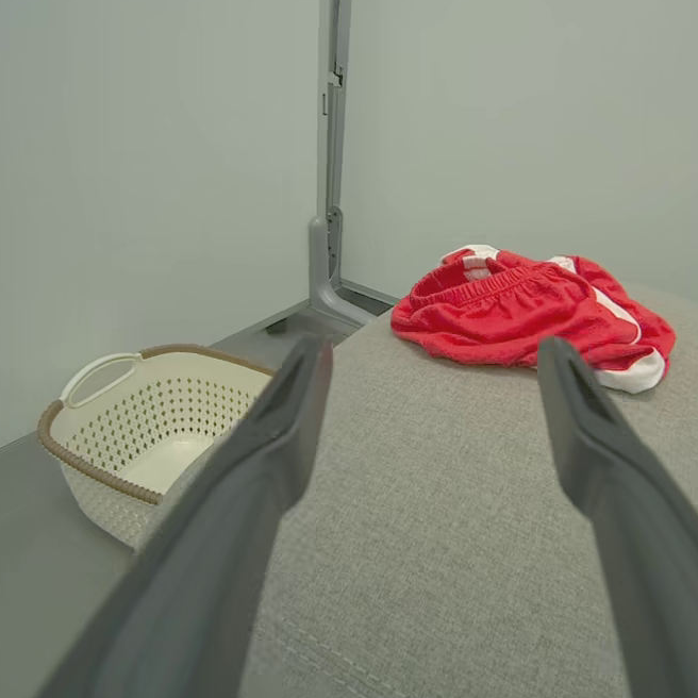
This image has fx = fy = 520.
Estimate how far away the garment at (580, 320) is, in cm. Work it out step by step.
Actual size ~ 21.1 cm
Edge pixels: (412, 291), (675, 337)
Apparent size = sqrt((675 - 412)**2 + (337 - 291)**2) = 267 px
Depth = focal length * actual size / apparent size = 520 * 21.1 / 267 = 41.1 cm
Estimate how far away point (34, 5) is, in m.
0.50
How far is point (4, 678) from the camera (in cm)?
43.6
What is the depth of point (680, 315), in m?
0.49
